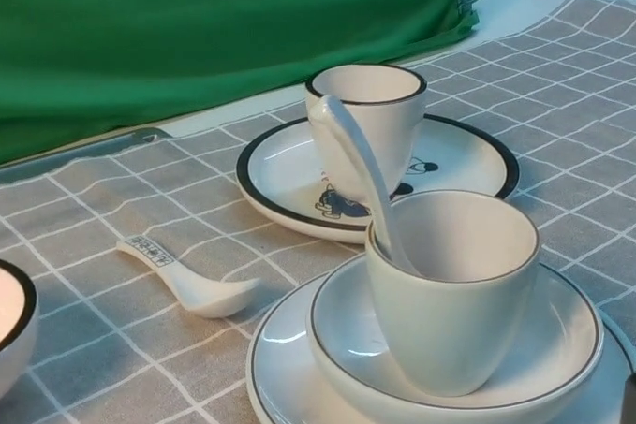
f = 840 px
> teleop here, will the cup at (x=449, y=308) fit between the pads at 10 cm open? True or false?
true
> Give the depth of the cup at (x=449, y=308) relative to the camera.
Estimated at 338 mm.
